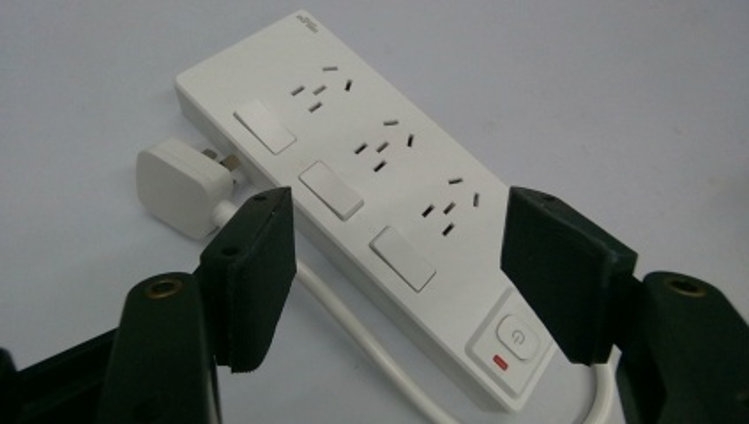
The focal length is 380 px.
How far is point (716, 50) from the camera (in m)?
0.33
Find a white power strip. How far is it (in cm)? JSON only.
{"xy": [287, 101], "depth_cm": 18.6}
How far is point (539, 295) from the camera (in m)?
0.09
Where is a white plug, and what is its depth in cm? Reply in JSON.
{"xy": [186, 182], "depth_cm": 15.1}
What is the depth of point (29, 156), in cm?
17.5
